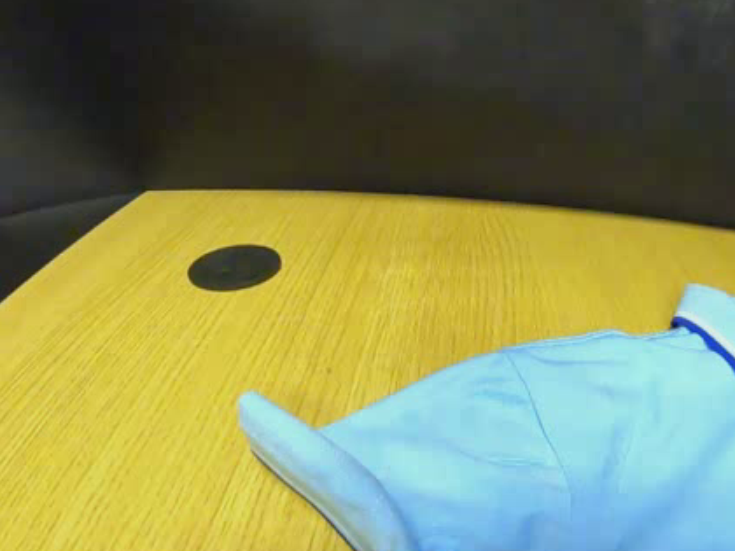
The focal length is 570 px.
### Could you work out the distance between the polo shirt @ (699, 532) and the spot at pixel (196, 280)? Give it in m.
approx. 0.257 m

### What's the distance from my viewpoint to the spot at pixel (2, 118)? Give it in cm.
approx. 36.3 cm

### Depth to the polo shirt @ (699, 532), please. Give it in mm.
approx. 141 mm

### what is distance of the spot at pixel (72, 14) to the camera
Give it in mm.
approx. 325 mm

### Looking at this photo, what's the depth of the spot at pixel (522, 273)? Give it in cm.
approx. 28.5 cm

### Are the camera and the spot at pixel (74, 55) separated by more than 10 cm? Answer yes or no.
yes

